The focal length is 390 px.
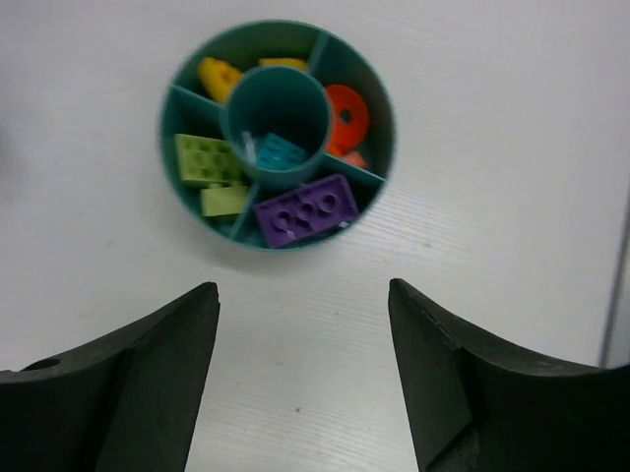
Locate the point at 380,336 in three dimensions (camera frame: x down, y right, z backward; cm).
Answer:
(8.3, 5.4, -33.0)

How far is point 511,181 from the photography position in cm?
35.0

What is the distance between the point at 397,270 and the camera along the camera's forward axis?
335 mm

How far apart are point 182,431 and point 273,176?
14.5 cm

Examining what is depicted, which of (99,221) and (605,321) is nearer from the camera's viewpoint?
(99,221)

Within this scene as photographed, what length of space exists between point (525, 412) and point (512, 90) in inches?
14.78

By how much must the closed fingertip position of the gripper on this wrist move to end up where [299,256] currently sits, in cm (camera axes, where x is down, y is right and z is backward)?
(-0.5, -1.0, -18.0)

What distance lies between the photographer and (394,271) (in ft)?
1.099

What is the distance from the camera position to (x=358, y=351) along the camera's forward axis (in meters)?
0.328

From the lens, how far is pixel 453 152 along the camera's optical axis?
0.347 meters

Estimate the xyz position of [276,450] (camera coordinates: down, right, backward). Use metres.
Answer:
(0.174, -0.034, -0.316)

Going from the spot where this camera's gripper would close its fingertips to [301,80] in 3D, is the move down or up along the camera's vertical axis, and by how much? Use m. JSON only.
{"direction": "up", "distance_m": 0.111}

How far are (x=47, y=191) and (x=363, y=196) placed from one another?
0.849 feet

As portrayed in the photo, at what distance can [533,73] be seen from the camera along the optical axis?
1.177 ft

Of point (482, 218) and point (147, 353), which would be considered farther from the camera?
point (482, 218)

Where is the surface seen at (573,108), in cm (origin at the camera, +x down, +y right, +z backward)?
(-12.2, 24.0, -36.0)

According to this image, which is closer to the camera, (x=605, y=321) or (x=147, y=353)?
(x=147, y=353)

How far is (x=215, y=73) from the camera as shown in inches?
9.69

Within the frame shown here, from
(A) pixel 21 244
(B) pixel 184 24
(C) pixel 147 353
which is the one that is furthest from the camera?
(B) pixel 184 24

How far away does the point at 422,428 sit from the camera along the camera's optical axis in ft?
0.337

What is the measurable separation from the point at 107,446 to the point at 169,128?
0.700 ft

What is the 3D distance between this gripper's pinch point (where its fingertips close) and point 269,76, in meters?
0.137

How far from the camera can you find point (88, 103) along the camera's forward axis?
325mm

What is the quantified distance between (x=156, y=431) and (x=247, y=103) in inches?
7.70

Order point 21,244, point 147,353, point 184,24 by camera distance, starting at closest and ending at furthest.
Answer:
1. point 147,353
2. point 21,244
3. point 184,24

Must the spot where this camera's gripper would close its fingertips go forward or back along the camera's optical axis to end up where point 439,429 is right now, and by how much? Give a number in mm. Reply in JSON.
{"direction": "back", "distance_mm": 61}

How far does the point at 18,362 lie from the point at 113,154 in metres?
0.183
